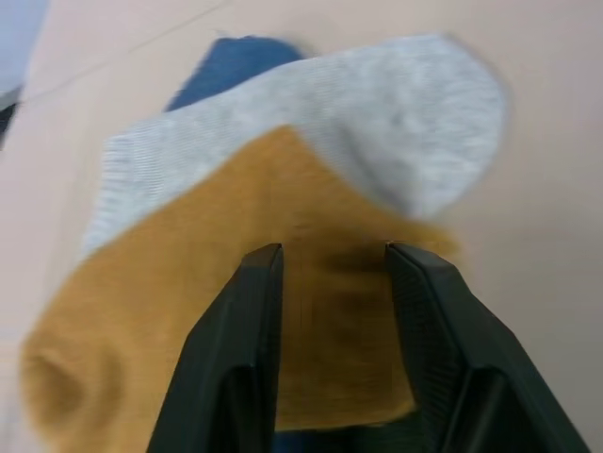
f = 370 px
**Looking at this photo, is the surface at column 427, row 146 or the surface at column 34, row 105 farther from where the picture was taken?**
surface at column 34, row 105

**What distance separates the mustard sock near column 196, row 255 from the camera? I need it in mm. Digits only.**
130

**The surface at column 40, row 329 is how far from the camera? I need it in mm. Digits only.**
133

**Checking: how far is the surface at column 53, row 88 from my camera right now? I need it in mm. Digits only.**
311

